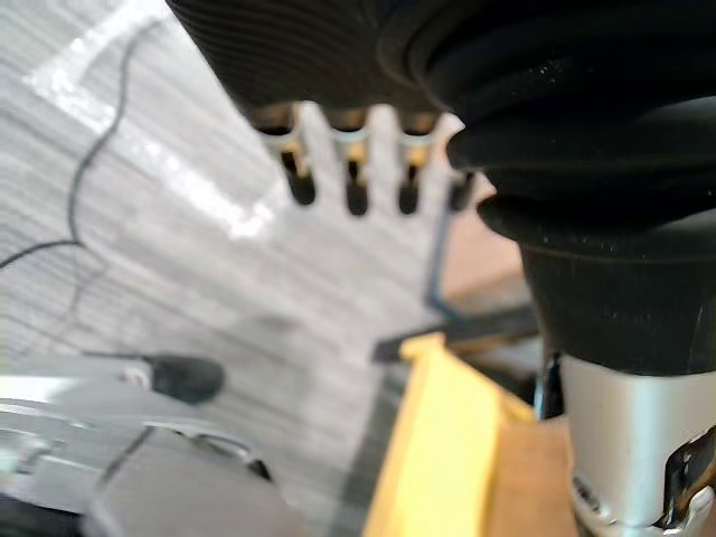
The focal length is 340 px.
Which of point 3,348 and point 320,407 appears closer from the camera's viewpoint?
point 3,348

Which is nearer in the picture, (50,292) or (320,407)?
(50,292)

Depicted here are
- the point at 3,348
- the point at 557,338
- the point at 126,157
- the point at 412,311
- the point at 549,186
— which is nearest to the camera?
the point at 549,186

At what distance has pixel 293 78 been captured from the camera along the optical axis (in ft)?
0.275

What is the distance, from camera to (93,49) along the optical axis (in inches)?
21.80

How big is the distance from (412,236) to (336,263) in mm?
234

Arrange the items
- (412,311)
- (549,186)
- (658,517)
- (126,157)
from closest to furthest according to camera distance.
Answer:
(549,186)
(658,517)
(126,157)
(412,311)

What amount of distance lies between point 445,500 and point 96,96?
0.802 metres

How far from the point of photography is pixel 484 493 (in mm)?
469

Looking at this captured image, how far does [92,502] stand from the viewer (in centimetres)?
10.2

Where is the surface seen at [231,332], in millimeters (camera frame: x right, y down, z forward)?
(-234, 88, 573)

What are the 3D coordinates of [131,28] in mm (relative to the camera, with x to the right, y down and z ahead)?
(-419, -444, 591)

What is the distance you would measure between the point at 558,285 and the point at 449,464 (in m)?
0.461

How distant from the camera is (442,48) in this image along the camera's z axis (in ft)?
0.203

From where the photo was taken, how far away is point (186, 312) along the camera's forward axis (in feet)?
1.788

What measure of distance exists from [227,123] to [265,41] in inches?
26.61

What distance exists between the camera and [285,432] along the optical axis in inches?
22.88

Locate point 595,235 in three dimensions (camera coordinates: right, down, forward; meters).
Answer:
(0.040, -0.008, 0.061)

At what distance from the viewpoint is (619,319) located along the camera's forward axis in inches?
2.81

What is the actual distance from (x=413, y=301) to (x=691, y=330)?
719 mm

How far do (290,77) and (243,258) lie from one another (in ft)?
1.863

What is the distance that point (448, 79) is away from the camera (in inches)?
2.60
